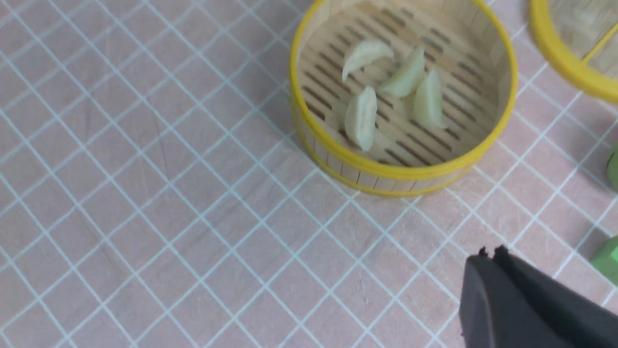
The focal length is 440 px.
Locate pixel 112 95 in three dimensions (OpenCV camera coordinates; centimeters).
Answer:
(-23.0, -9.6, 49.2)

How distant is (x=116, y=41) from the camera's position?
1.682 feet

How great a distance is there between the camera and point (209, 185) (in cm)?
45.8

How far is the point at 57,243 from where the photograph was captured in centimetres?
44.1

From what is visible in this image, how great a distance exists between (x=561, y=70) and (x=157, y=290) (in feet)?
1.603

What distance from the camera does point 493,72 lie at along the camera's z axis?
0.451 m

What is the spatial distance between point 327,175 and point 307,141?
42 mm

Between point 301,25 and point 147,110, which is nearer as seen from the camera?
point 301,25

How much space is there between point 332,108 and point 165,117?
185mm

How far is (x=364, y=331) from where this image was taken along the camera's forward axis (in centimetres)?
41.0

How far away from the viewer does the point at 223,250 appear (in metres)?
0.437

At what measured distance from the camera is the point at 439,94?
0.441 meters

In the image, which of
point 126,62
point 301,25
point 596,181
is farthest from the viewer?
point 126,62

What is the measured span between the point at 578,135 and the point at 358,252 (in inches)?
10.63

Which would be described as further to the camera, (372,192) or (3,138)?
(3,138)

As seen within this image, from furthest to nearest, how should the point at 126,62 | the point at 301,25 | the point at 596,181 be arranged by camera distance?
the point at 126,62
the point at 596,181
the point at 301,25

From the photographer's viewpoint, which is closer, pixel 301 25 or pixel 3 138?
pixel 301 25

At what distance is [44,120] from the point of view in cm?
48.5

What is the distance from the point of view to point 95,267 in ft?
1.420

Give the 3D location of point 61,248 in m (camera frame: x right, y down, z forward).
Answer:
(-0.256, 0.066, 0.439)

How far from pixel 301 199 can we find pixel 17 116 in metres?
0.331

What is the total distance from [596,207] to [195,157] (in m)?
0.418

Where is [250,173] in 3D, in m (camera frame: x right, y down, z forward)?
(-0.071, -0.009, 0.461)
